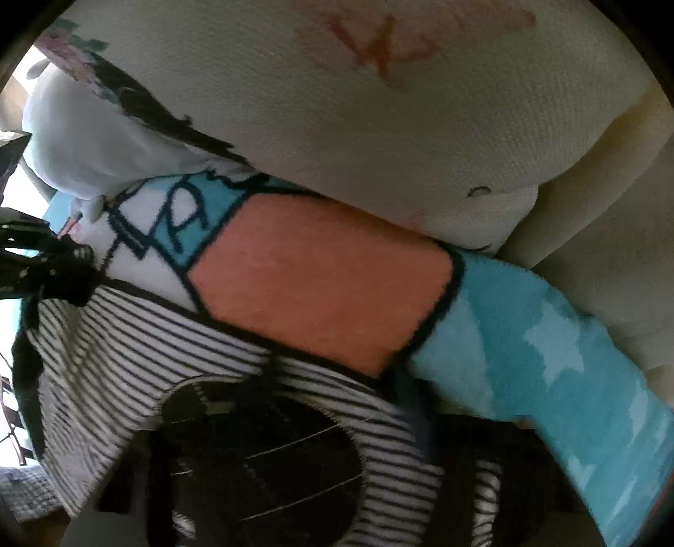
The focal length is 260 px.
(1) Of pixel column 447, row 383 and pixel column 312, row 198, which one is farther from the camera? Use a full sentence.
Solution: Depth comparison of pixel column 312, row 198 and pixel column 447, row 383: the farther is pixel column 312, row 198.
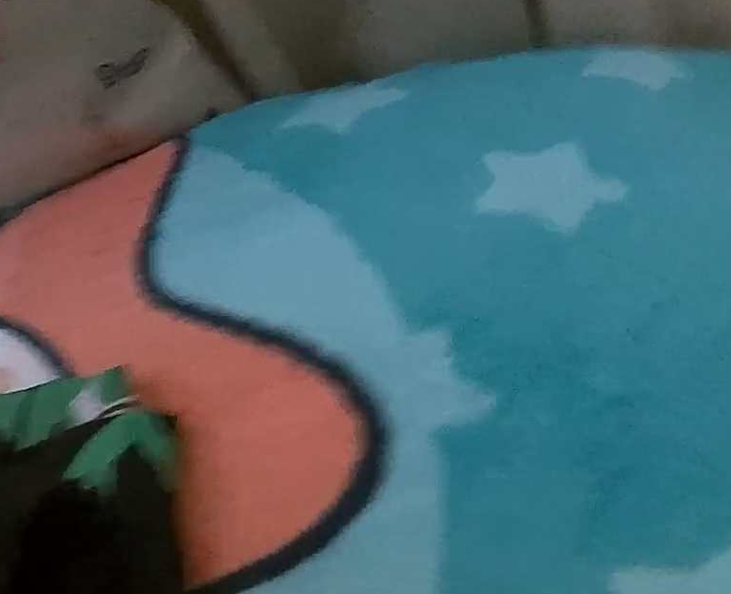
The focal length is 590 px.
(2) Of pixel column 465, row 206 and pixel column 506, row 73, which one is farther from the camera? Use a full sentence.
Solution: Depth comparison of pixel column 506, row 73 and pixel column 465, row 206: the farther is pixel column 506, row 73.
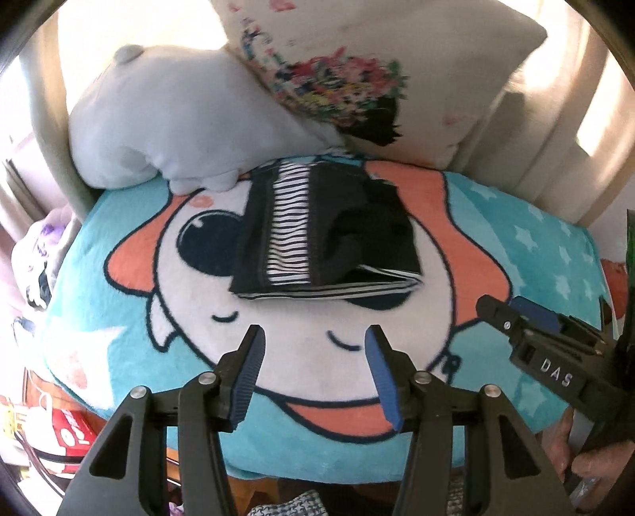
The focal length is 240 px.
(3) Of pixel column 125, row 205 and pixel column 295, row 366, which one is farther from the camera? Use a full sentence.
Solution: Depth comparison of pixel column 295, row 366 and pixel column 125, row 205: the farther is pixel column 125, row 205.
